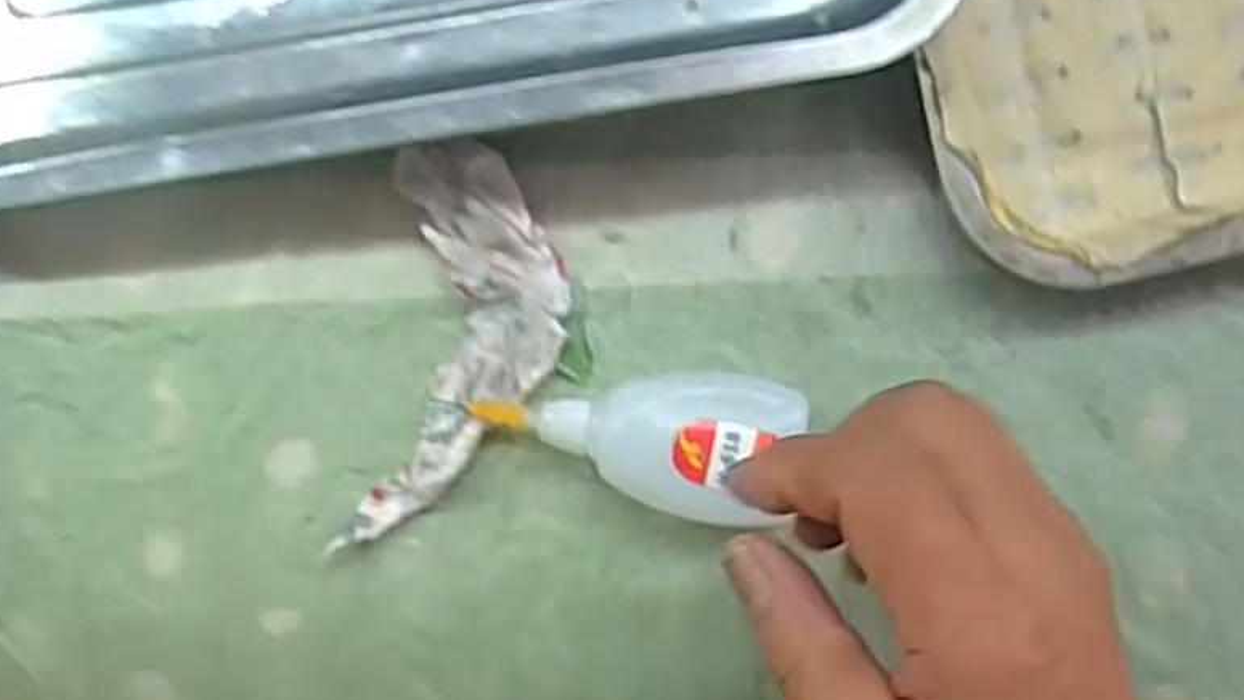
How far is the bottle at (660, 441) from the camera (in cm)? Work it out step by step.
Endpoints: (470, 405), (808, 430)
Real span ≈ 10.3 cm
Span in the image = sqrt((808 - 470)^2 + (430 - 405)^2) = 339 px
Focal length ≈ 1100 px
Distance from the camera = focal length * real span / span in the image = 1100 * 10.3 / 339 = 33.4 cm
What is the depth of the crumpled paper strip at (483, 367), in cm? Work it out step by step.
Endpoints: (465, 139), (397, 529)
Real span ≈ 12.4 cm
Span in the image = sqrt((465 - 397)^2 + (529 - 139)^2) = 396 px
Distance from the camera = focal length * real span / span in the image = 1100 * 12.4 / 396 = 34.4 cm
